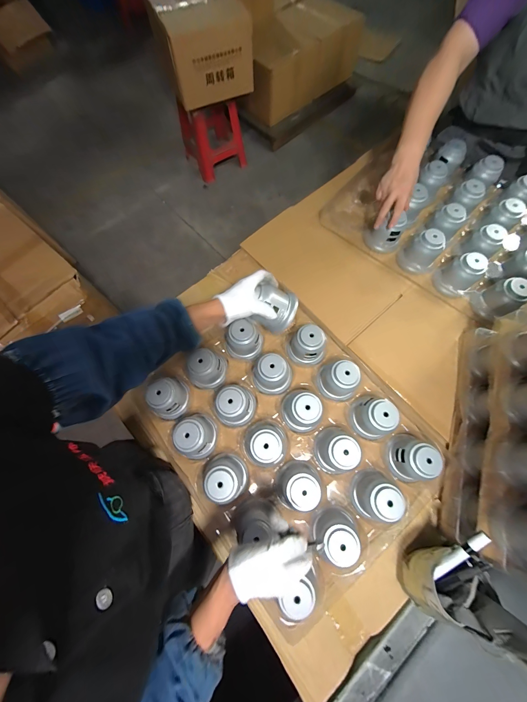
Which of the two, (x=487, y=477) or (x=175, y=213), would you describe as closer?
(x=487, y=477)

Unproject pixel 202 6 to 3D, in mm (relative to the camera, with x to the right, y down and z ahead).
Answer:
(-271, -1534, 1112)

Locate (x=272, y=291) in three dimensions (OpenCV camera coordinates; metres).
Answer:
(0.018, -0.114, 0.481)

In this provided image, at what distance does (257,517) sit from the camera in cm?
44.4

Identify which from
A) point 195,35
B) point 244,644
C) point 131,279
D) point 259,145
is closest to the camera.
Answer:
point 244,644

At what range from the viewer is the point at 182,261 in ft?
5.45

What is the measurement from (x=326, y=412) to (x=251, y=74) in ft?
6.09

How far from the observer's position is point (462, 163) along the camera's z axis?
71.9 cm

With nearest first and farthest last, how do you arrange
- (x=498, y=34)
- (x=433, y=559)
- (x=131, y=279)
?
(x=433, y=559) → (x=498, y=34) → (x=131, y=279)

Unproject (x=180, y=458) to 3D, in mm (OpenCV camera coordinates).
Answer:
(-173, 223, 520)

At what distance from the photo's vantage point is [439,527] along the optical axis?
48.4 cm

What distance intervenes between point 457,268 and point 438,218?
152 millimetres

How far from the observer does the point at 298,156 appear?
6.102 ft

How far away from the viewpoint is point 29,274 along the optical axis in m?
1.00

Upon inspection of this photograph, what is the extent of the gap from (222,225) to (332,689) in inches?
79.67

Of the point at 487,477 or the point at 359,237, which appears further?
the point at 359,237

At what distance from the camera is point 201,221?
5.744 feet

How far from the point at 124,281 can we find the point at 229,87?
1244 mm

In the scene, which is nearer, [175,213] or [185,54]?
[185,54]

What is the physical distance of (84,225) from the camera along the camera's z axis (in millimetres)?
1896

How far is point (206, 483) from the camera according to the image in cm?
45.4

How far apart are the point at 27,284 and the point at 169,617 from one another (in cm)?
123.0

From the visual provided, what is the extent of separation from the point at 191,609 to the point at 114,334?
380mm
